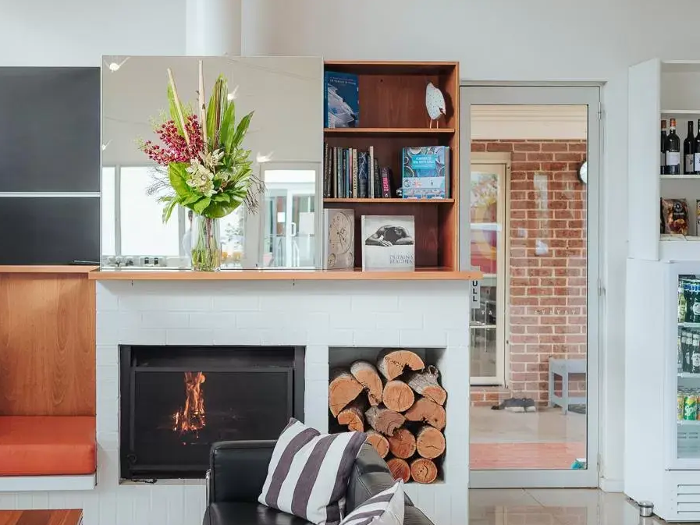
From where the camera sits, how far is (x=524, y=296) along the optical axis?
5637mm

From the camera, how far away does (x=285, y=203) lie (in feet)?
16.0

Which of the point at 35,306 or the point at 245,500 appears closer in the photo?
the point at 245,500

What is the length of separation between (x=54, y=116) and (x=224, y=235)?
1139 millimetres

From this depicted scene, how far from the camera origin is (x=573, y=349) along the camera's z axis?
5.66 m

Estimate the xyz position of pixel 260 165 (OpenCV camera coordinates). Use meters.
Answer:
(-0.47, -0.51, 4.84)

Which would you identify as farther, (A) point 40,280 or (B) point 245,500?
(A) point 40,280

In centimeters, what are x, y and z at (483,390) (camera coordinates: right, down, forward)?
(79, 77, 563)

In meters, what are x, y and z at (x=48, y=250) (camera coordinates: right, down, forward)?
(-1.65, -0.07, 4.93)

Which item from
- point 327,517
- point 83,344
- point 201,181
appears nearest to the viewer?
point 327,517

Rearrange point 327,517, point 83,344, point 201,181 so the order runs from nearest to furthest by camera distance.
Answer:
point 327,517 < point 201,181 < point 83,344

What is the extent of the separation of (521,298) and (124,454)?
8.24 feet

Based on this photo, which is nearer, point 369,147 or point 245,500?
point 245,500

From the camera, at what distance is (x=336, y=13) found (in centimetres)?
533

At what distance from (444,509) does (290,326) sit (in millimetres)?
1225

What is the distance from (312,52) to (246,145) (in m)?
0.83

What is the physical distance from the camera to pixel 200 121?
4.60 m

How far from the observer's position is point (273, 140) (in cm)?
486

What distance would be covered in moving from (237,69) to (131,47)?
759 mm

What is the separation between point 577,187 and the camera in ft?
18.5

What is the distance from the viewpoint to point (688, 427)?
5.20 m

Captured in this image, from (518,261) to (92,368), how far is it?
2583mm

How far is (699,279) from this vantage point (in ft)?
17.1
